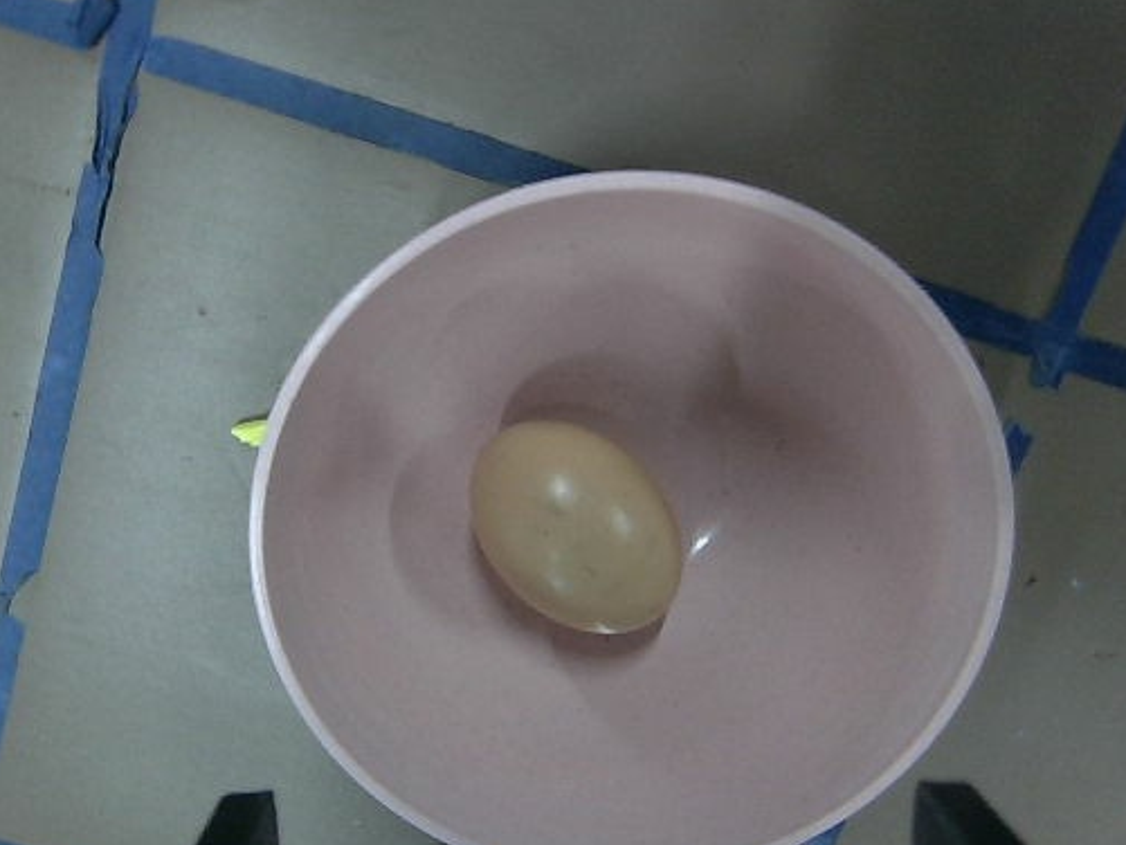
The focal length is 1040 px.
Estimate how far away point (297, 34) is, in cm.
24.6
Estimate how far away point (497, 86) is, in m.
0.25
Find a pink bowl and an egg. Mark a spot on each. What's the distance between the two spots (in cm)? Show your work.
Pink bowl: at (693, 315), depth ≈ 24.3 cm
Egg: at (574, 522), depth ≈ 23.8 cm
Gap in the image plane ≈ 5.6 cm
Depth gap = 24.3 - 23.8 = 0.5 cm
Distance = sqrt(gap in the image plane^2 + depth gap^2) = sqrt(5.6^2 + 0.5^2) = 5.6 cm
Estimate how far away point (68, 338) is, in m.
0.27
